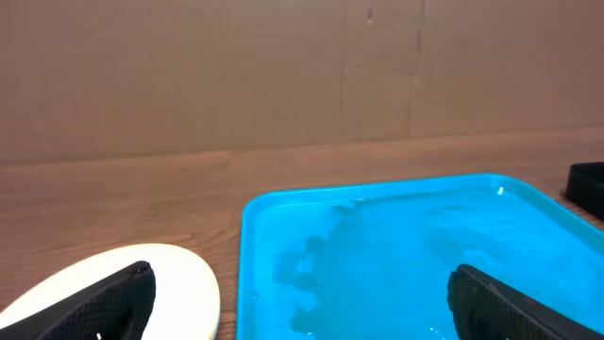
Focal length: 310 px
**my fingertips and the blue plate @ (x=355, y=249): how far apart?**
Approximately 27.0 cm.

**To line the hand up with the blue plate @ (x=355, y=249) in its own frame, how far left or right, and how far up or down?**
Right 6.0 cm, down 16.4 cm.

